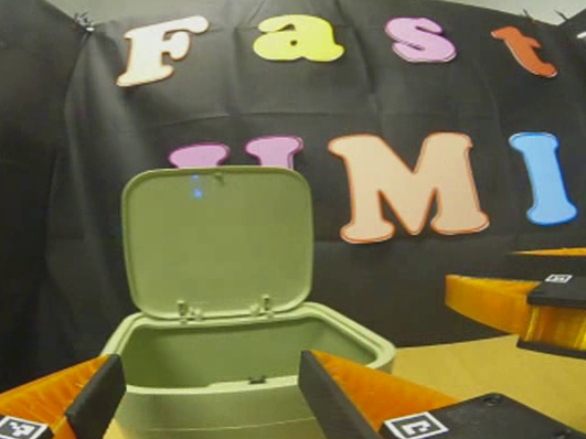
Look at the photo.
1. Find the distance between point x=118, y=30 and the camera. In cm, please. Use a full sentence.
Point x=118, y=30 sits 87.0 cm from the camera.
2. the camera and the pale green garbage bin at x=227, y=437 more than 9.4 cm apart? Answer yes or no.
yes
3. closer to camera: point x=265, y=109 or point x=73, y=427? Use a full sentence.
Of point x=265, y=109 and point x=73, y=427, the shallower in depth is point x=73, y=427.
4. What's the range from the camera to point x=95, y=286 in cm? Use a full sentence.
In camera coordinates, point x=95, y=286 has a depth of 81.8 cm.
